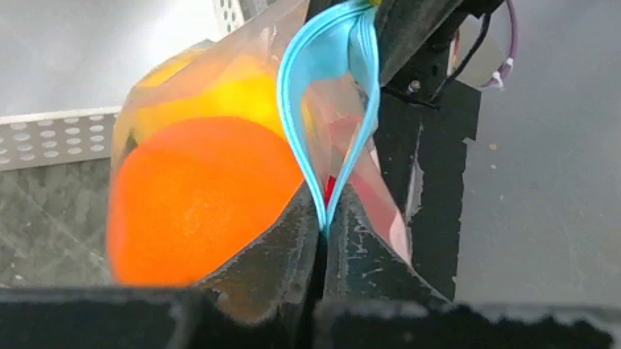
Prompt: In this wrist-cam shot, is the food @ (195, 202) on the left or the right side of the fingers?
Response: Left.

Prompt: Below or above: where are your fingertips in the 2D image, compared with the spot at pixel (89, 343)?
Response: Above.

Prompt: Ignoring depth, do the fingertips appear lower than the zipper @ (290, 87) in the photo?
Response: Yep.

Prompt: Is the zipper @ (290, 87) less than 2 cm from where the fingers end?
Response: Nope.

